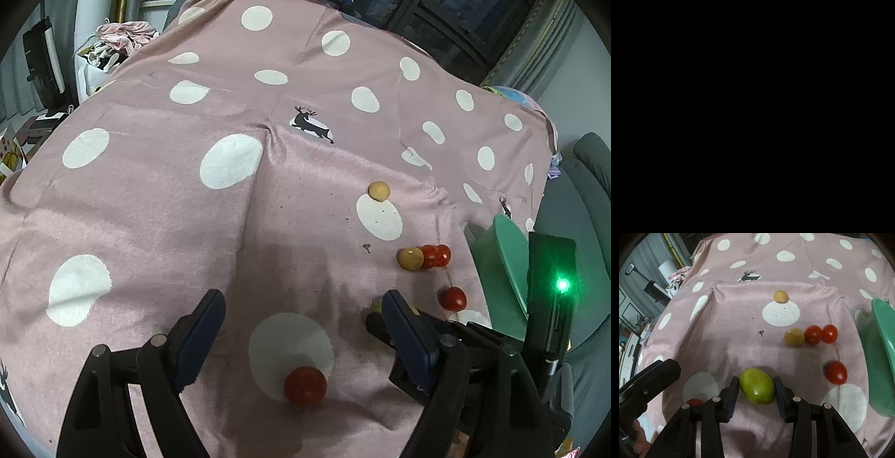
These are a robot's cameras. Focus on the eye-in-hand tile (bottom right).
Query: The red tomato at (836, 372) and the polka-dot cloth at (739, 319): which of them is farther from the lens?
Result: the polka-dot cloth
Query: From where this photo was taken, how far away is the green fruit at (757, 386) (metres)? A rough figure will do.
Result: 0.10 m
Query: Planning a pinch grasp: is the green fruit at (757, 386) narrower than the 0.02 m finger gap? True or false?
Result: false
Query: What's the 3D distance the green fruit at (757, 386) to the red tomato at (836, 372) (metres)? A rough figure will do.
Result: 0.09 m
